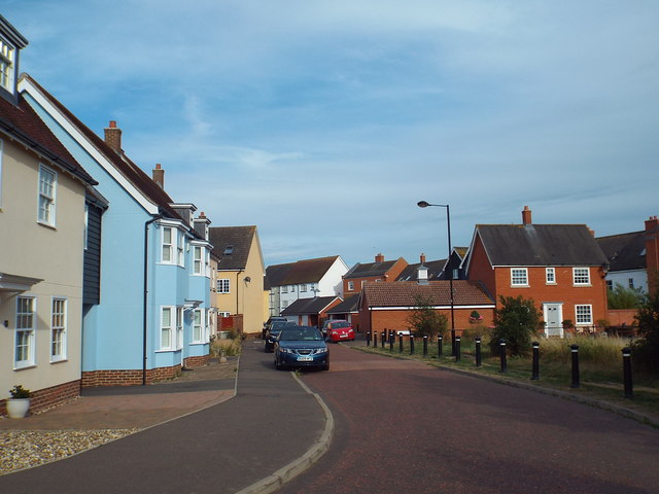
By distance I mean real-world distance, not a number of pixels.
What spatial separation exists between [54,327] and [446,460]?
10.1 meters

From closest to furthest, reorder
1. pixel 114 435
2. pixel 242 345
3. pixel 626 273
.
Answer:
1. pixel 114 435
2. pixel 242 345
3. pixel 626 273

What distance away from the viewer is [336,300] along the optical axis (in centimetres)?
7238

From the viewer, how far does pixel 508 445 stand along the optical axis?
29.0 ft

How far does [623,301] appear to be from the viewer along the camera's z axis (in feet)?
165

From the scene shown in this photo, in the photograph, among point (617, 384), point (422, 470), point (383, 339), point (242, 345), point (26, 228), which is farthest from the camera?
point (242, 345)

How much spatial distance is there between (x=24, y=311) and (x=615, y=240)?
6753 centimetres

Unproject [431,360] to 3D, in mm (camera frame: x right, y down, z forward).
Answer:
(4131, 4588, 24984)

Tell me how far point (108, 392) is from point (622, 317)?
4137 cm

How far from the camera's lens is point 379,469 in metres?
7.54

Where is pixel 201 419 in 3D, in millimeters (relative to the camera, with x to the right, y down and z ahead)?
(-2308, 3105, 11156)

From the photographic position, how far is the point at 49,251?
13.8 m

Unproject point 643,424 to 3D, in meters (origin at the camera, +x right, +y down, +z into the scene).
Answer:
(5.23, 2.97, 10.34)

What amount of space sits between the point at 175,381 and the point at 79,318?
4.86 m

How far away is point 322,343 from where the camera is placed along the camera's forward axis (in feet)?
76.1

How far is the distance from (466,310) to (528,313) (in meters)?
25.9

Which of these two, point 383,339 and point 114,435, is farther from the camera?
point 383,339

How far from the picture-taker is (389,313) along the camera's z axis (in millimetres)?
46750

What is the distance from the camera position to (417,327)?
3606 centimetres

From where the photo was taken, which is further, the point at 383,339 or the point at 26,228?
the point at 383,339

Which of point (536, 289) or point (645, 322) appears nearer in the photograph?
point (645, 322)

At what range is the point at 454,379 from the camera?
18.4m

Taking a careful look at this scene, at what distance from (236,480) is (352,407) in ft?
21.3
